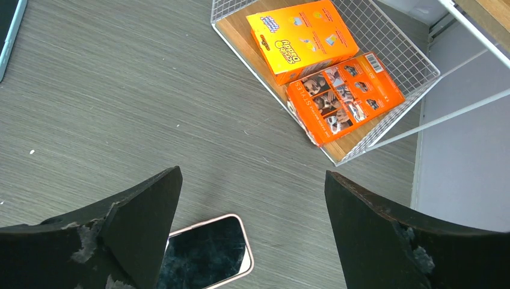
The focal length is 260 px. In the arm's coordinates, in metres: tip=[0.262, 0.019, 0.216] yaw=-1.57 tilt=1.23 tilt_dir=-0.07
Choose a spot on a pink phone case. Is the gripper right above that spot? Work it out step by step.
Pink phone case: at (201, 224)
Going straight down, the gripper lands at: (220, 210)
Offset right in the picture ≈ -0.024 m
Offset up in the picture ≈ -0.018 m
Picture right, in the arm's axes = (cos(yaw), sin(yaw)) = (cos(-1.57), sin(-1.57)) = (0.001, -1.000)
Picture up, in the arm's axes = (-sin(yaw), cos(yaw)) = (1.000, 0.001)
Move = offset right * picture right + offset up * picture up = -0.024 * (0.001, -1.000) + (-0.018) * (1.000, 0.001) = (-0.018, 0.024) m
Target = tip + move = (0.262, 0.019) + (-0.018, 0.024) = (0.244, 0.043) m
Distance to move = sqrt((-0.018)^2 + 0.024^2) = 0.030 m
Lined up (within 0.02 m)? 0.030 >= 0.02, so no
